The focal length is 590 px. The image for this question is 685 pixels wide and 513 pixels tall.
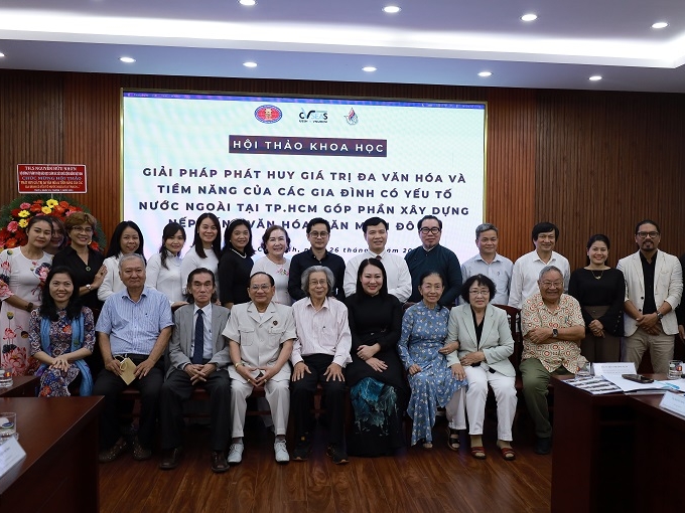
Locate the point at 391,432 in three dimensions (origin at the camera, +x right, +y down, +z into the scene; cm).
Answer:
(32, 114, 382)

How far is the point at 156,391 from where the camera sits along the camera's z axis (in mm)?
3730

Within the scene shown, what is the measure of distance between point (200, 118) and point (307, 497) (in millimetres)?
3880

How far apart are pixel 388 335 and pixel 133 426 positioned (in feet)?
6.02

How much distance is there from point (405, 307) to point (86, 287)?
2.26 m

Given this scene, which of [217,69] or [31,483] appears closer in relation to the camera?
[31,483]

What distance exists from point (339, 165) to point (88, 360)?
9.82ft

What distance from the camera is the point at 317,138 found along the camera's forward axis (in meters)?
5.86

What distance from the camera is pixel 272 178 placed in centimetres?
582

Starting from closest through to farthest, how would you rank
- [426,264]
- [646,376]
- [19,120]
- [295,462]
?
[646,376] → [295,462] → [426,264] → [19,120]

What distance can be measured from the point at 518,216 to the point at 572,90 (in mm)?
1450

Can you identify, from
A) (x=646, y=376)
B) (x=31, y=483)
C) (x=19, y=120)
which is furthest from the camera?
(x=19, y=120)

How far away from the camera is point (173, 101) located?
575cm

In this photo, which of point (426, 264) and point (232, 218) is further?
point (232, 218)

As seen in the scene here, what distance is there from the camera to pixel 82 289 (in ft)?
13.6

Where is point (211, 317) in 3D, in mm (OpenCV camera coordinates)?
(-877, 407, 3982)

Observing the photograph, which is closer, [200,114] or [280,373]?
[280,373]

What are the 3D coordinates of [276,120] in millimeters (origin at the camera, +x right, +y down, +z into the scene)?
(-646, -1341, 5828)

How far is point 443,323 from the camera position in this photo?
403cm

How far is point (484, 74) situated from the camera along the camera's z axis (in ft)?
17.7

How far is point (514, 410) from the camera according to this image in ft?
12.7

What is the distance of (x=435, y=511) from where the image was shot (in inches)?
119

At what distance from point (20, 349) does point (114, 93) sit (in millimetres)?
2714
